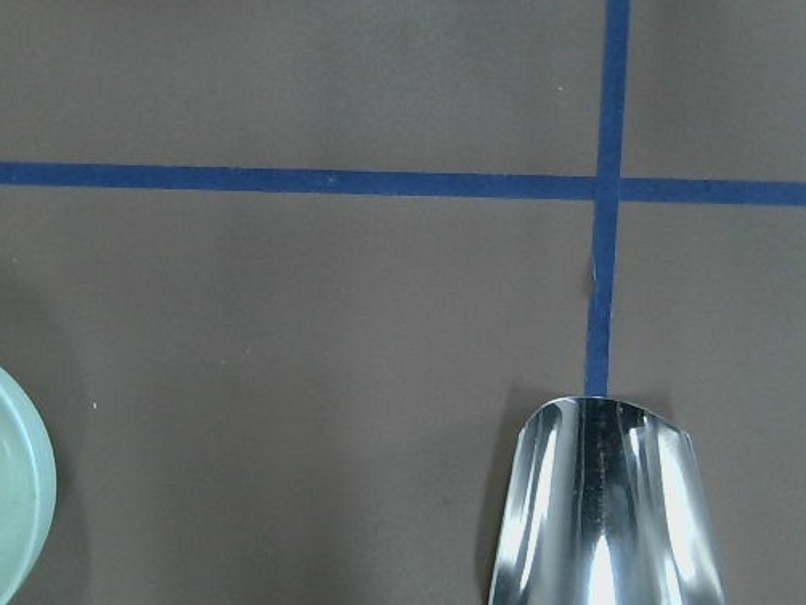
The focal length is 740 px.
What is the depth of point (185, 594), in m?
0.336
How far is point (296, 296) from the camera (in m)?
0.326
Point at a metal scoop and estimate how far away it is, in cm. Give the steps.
Pixel: (606, 596)
Opposite edges: (490, 583), (721, 583)
Apparent size = 721 - 490 = 231 px
Physical size ≈ 9.6 cm
Distance = focal length × physical size / apparent size = 740 × 9.6 / 231 = 30.8 cm
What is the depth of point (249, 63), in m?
0.321
